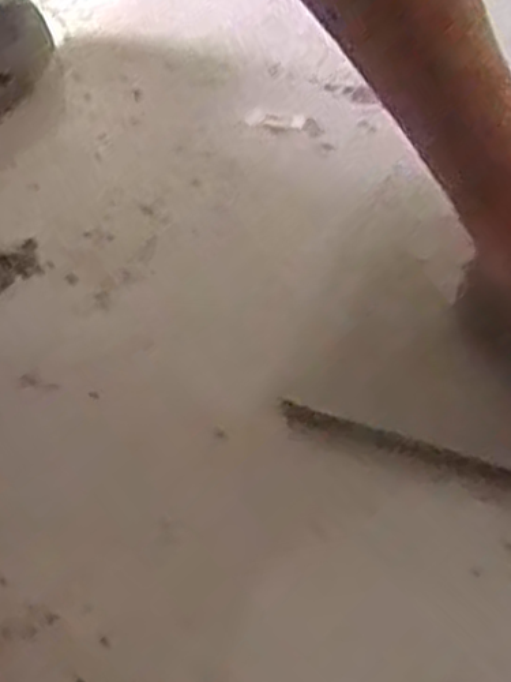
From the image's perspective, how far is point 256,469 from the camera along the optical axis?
0.447 meters

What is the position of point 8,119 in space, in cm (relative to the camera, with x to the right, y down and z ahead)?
(-14.0, -12.6, 59.2)

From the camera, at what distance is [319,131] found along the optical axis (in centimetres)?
58.3

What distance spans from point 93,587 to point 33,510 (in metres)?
0.048

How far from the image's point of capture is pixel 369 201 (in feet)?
1.773

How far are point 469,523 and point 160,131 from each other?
0.964ft

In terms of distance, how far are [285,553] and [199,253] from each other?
0.579 ft

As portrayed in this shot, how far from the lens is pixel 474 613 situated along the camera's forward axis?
405 mm

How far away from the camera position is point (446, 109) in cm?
39.6

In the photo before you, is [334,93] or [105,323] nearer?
[105,323]

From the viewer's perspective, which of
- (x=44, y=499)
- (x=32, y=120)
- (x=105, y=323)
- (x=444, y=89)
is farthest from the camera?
(x=32, y=120)

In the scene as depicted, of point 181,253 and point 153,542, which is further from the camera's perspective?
point 181,253

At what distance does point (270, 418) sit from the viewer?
463mm

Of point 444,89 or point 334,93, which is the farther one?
point 334,93

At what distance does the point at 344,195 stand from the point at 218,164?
0.244 feet

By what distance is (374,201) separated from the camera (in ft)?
1.777

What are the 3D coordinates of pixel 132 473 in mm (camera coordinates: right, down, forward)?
(-53, 57, 447)

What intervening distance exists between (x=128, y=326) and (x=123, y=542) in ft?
0.386

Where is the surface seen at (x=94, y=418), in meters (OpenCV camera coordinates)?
(-0.073, 0.035, 0.472)

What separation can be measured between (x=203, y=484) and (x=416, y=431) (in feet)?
0.306

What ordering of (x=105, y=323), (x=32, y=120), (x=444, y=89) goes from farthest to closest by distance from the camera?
(x=32, y=120) > (x=105, y=323) > (x=444, y=89)

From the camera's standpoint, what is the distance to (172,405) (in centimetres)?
47.3

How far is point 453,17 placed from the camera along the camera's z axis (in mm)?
385
